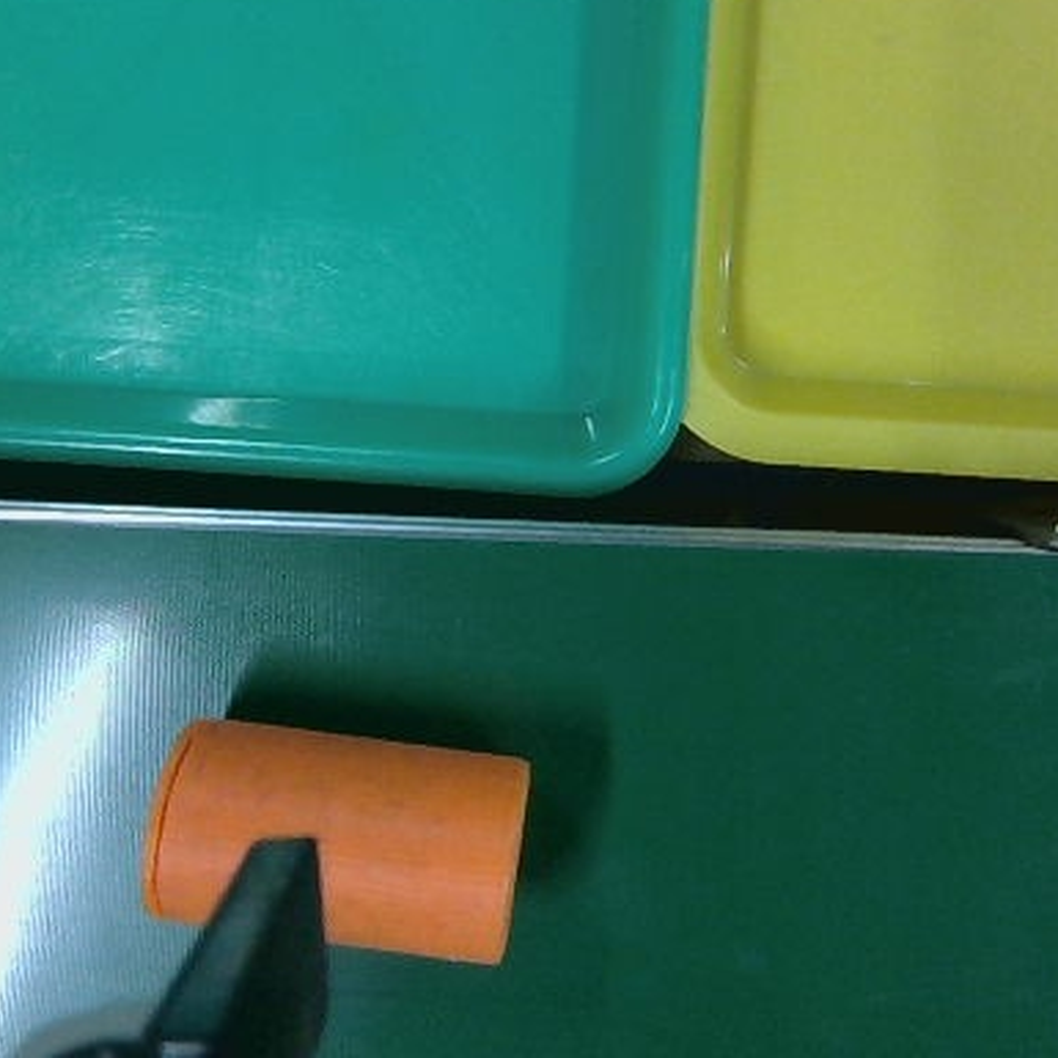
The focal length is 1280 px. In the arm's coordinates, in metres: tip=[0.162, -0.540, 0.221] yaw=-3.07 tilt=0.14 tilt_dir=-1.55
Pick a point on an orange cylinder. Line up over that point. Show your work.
Orange cylinder: at (416, 825)
Spot straight below the gripper: (656, 653)
Gap right in the picture ≈ -0.054 m
Gap up in the picture ≈ -0.032 m
Picture right, in the arm's axes = (cos(yaw), sin(yaw)) = (cos(-3.07), sin(-3.07)) = (-0.997, -0.072)
Picture up, in the arm's axes = (-sin(yaw), cos(yaw)) = (0.072, -0.997)
Move = gap right * picture right + gap up * picture up = -0.054 * (-0.997, -0.072) + (-0.032) * (0.072, -0.997) = (0.052, 0.036) m
New position = tip + move = (0.162, -0.540) + (0.052, 0.036) = (0.214, -0.504) m
Length of the move = sqrt(0.052^2 + 0.036^2) = 0.063 m
Lined up to begin with (within 0.02 m)? 0.063 >= 0.02, so no
